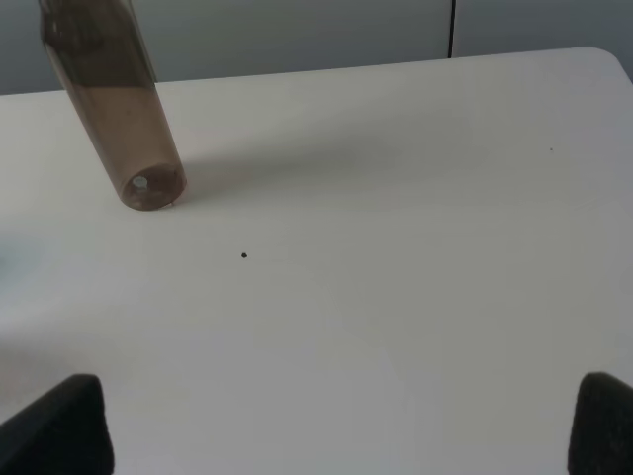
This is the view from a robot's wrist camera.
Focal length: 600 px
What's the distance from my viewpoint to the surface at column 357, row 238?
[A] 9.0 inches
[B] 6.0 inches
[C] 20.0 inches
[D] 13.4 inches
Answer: C
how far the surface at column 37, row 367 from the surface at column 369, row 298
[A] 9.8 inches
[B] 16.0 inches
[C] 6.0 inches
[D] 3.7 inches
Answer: A
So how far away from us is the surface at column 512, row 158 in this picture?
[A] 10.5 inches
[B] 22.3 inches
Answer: B
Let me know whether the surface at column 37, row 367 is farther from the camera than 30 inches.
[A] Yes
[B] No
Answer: B
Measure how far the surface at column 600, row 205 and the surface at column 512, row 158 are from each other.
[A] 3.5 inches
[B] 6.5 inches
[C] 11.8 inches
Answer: A
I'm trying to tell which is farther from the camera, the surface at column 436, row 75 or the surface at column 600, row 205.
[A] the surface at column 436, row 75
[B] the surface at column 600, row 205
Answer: A
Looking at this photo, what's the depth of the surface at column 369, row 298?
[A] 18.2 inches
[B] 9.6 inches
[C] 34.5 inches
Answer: A
